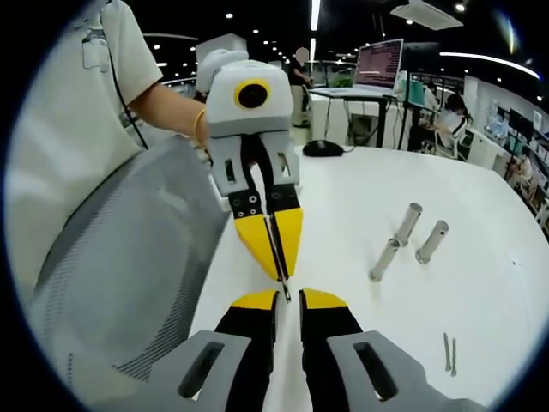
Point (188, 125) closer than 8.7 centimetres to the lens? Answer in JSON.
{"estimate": false}

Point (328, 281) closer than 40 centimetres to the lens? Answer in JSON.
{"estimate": true}

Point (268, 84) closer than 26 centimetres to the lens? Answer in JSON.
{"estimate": true}

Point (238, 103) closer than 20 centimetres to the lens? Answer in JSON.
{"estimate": true}

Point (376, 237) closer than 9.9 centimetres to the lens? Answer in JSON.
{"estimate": false}

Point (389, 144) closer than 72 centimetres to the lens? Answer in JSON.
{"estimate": false}

